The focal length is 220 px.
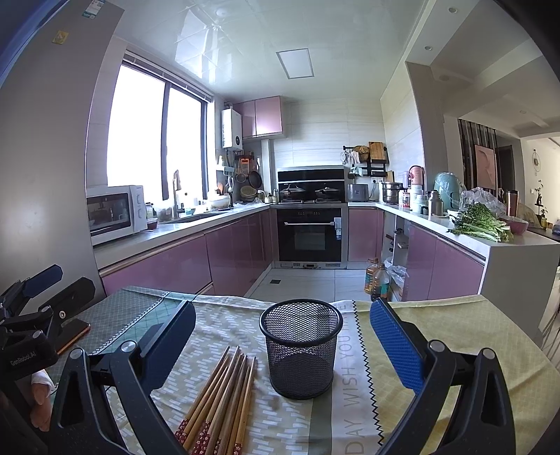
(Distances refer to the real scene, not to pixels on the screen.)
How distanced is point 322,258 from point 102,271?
227.5 centimetres

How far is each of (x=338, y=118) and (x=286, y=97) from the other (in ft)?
2.547

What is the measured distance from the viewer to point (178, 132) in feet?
5.961

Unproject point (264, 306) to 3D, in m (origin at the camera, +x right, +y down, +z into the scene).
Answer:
(-0.034, 0.127, 0.414)

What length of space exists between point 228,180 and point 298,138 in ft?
3.794

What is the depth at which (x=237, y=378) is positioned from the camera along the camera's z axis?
0.237 meters

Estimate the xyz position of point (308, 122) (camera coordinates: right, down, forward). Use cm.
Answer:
(38.4, -167.9, 266.5)

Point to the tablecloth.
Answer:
[438, 336]

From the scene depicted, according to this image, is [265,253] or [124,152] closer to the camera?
[124,152]

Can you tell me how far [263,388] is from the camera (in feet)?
0.730

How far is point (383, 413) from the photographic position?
0.161 metres

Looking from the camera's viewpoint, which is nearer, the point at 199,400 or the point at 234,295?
the point at 199,400

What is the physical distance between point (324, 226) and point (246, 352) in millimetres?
2227

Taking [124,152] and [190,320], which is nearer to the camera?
[190,320]

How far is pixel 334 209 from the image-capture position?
2351mm

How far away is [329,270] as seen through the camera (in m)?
2.496

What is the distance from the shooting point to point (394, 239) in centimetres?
166.3

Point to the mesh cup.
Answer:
[301, 350]

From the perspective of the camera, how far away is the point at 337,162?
8.890ft
